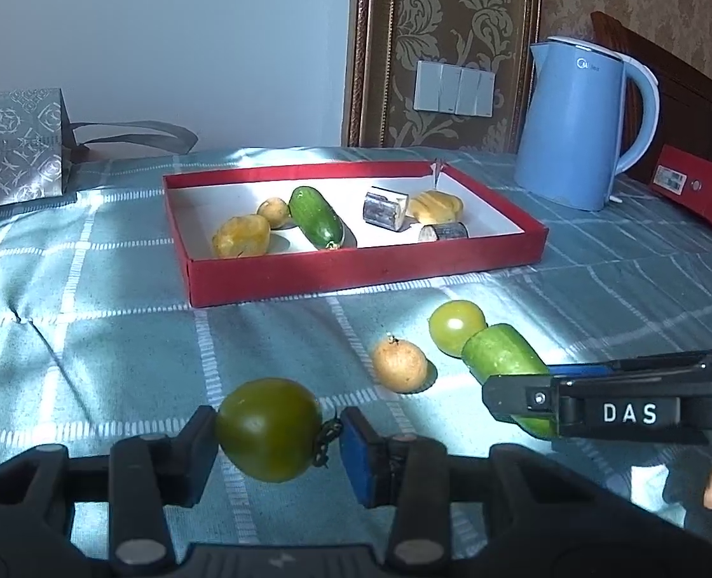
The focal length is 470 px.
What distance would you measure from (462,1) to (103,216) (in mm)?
700

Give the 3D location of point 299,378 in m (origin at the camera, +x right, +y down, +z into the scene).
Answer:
(-0.030, 0.048, 0.252)

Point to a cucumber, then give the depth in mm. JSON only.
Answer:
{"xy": [316, 217], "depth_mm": 371}

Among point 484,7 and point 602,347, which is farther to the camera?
point 484,7

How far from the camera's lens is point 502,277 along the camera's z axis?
0.39m

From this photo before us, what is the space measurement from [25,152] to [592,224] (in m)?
0.67

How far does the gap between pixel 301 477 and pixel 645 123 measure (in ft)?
2.21

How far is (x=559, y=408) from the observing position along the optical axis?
164 mm

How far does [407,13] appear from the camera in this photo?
2.273 feet

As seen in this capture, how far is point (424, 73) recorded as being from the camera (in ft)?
2.48

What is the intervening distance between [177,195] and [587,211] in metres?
0.53

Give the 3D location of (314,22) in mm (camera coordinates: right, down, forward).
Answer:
(-55, -457, 719)

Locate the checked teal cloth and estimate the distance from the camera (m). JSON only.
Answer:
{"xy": [42, 343], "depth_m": 0.236}

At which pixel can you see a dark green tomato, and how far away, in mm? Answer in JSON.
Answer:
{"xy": [269, 429], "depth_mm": 129}

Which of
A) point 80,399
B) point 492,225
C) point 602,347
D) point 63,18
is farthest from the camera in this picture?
point 63,18

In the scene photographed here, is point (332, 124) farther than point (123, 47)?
Yes

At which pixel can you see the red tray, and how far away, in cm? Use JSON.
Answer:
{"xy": [360, 273], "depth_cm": 33.3}

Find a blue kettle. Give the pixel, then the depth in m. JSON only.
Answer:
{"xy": [579, 127], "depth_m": 0.569}

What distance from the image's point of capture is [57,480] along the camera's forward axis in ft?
0.23

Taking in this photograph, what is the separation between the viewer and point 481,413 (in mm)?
247

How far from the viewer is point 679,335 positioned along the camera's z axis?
0.35 metres

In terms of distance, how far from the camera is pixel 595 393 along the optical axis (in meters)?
0.15
